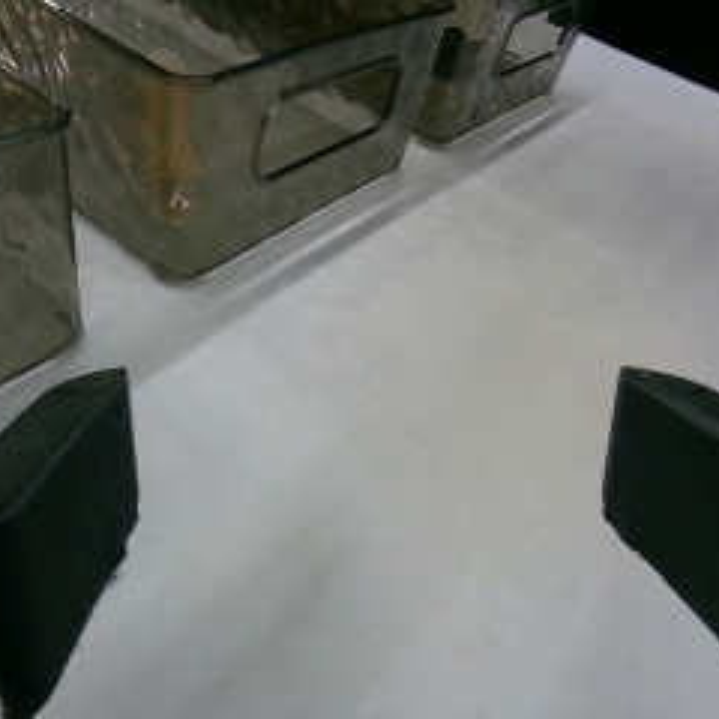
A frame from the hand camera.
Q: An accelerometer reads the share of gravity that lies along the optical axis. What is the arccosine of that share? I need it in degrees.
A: 46°.
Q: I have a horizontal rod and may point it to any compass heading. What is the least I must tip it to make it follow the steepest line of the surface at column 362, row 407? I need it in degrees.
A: 0°.
